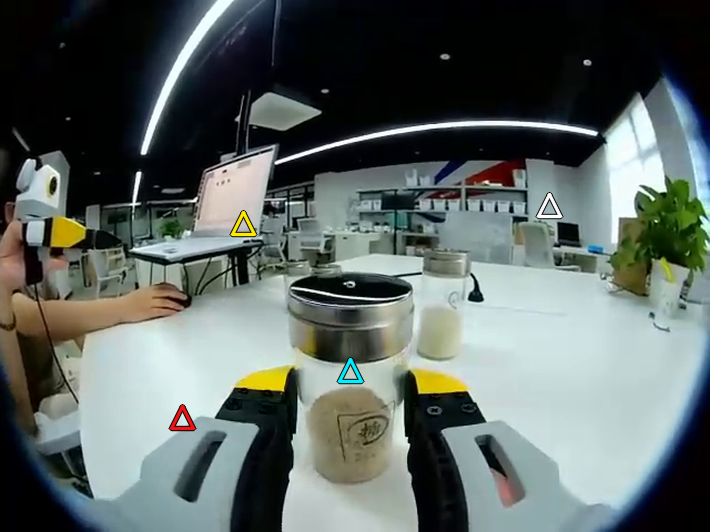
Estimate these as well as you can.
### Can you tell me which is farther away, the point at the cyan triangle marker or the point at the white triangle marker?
the point at the white triangle marker

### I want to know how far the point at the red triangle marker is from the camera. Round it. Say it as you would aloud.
five inches

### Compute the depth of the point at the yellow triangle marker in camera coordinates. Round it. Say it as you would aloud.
twenty-two inches

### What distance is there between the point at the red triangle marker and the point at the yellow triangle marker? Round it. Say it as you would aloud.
twenty inches

